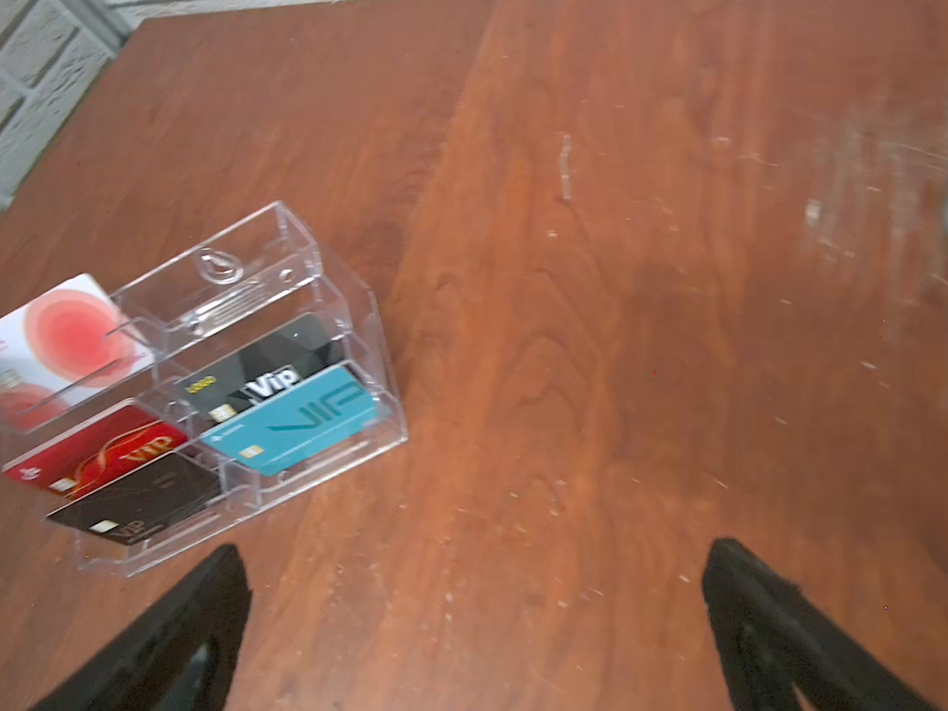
Question: If the image were flipped horizontally, which would be further left, the red card at <123, 437> or the teal credit card at <325, 408>? Return JSON.
Answer: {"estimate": "the teal credit card"}

Question: Which half of the picture would contain the red card at <123, 437>, right or left, after a flip that keeps the left and right edges where they are? Return JSON.
Answer: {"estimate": "left"}

Question: Swinging the camera to the right, is the teal credit card at <325, 408> lost from view earlier or later than the middle of the current shot? Return JSON.
Answer: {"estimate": "earlier"}

